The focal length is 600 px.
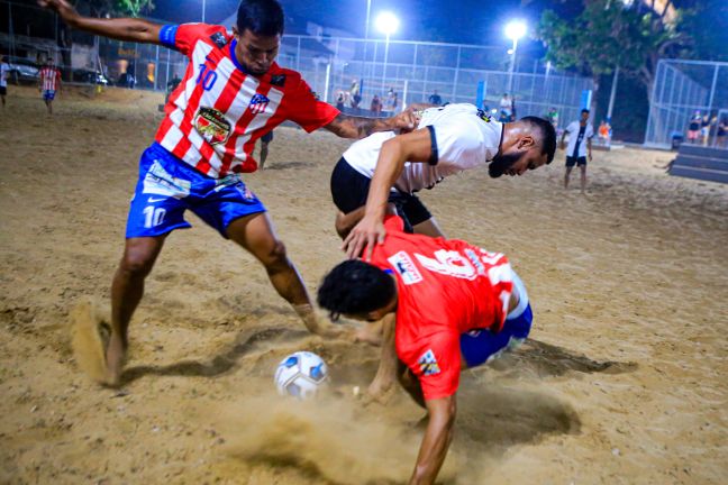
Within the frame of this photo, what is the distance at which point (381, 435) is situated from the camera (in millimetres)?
3195

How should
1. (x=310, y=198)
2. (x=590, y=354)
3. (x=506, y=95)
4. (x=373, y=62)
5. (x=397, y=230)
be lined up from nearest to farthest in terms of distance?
(x=397, y=230)
(x=590, y=354)
(x=310, y=198)
(x=506, y=95)
(x=373, y=62)

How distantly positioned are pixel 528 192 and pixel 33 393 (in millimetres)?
10842

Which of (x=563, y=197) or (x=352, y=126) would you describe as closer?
(x=352, y=126)

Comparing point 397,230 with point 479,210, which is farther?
point 479,210

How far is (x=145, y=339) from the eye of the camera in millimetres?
3988

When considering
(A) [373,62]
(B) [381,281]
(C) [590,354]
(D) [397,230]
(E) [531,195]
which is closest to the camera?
(B) [381,281]

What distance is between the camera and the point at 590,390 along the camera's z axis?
3828 mm

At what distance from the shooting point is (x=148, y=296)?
4.69 metres

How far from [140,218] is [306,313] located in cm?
124

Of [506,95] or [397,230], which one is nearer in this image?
[397,230]

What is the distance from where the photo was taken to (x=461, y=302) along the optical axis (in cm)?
260

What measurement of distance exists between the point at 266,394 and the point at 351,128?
1729mm

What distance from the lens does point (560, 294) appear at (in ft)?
18.8

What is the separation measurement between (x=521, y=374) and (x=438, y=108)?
5.98 ft

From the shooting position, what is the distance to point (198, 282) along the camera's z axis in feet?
16.8

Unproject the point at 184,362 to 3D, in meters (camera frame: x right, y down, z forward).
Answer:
(-1.12, 0.75, 3.78)

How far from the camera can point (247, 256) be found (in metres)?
6.03

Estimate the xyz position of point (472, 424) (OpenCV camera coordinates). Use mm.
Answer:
(605, 1019, 3359)

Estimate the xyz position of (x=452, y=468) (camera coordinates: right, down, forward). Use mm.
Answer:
(429, 1102, 2932)

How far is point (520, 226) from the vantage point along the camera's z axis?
8.88m

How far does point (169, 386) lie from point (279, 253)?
1.00 meters

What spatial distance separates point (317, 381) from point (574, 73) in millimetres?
40172
